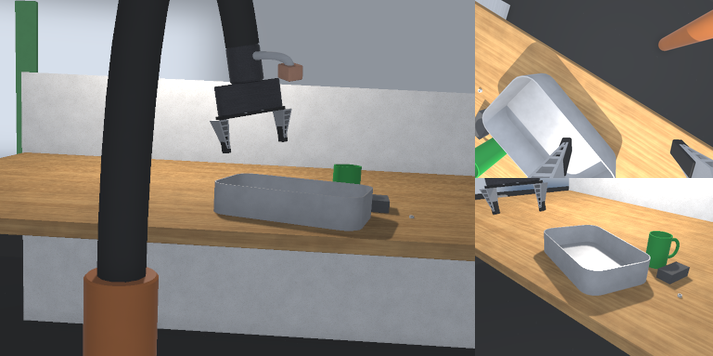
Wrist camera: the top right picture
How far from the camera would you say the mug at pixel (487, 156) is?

roughly 301 millimetres

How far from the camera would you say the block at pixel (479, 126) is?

roughly 343 millimetres

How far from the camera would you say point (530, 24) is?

roughly 969 millimetres

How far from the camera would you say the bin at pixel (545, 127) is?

roughly 330 millimetres

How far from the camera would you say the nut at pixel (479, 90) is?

roughly 350 millimetres

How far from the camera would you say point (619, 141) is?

roughly 299 millimetres

